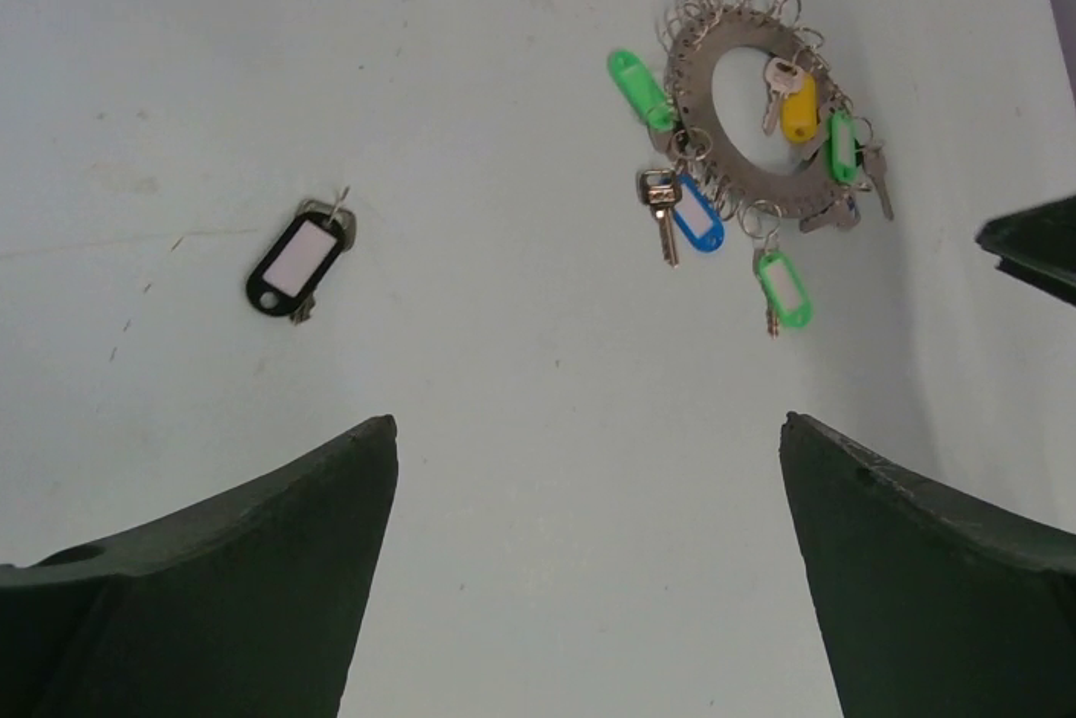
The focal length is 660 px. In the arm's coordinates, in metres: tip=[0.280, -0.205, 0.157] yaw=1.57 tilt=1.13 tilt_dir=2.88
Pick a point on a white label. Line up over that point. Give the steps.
White label: at (287, 275)
Spot straight below the gripper: (422, 456)
Error right in the image ≈ -0.058 m
Error up in the image ≈ 0.069 m
Image right, in the arm's axes = (cos(yaw), sin(yaw)) = (cos(1.57), sin(1.57)) = (0.001, 1.000)
Image up, in the arm's axes = (-sin(yaw), cos(yaw)) = (-1.000, 0.001)
Move = error right · image right + error up · image up = -0.058 · (0.001, 1.000) + 0.069 · (-1.000, 0.001) = (-0.069, -0.058) m
Goal = tip + move = (0.280, -0.205) + (-0.069, -0.058) = (0.211, -0.263) m
Length of the move = √((-0.069)² + (-0.058)²) = 0.090 m
Lined up to begin with (within 0.02 m)? 0.090 ≥ 0.02, so no
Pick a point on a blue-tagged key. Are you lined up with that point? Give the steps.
Blue-tagged key: at (696, 214)
Spot straight below the gripper: (422, 456)
Error right in the image ≈ 0.145 m
Error up in the image ≈ 0.135 m
Image right, in the arm's axes = (cos(yaw), sin(yaw)) = (cos(1.57), sin(1.57)) = (0.001, 1.000)
Image up, in the arm's axes = (-sin(yaw), cos(yaw)) = (-1.000, 0.001)
Move = error right · image right + error up · image up = 0.145 · (0.001, 1.000) + 0.135 · (-1.000, 0.001) = (-0.135, 0.145) m
Goal = tip + move = (0.280, -0.205) + (-0.135, 0.145) = (0.145, -0.060) m
Length of the move = √((-0.135)² + 0.145²) = 0.198 m
Lined up (within 0.02 m)? 0.198 ≥ 0.02, so no
